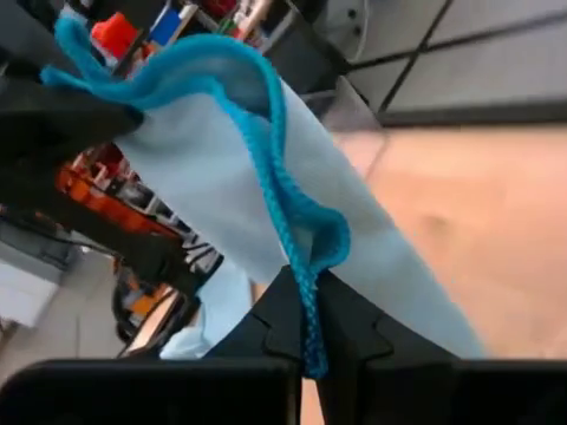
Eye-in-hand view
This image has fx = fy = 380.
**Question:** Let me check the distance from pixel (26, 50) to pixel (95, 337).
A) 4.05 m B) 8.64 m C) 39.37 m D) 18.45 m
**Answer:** A)

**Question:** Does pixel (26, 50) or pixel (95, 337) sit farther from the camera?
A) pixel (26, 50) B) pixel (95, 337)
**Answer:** B)

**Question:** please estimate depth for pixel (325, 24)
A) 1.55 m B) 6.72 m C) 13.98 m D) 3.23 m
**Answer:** D)

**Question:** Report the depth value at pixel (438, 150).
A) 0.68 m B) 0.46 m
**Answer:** B)

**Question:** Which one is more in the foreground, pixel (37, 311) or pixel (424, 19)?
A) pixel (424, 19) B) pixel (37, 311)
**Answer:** A)

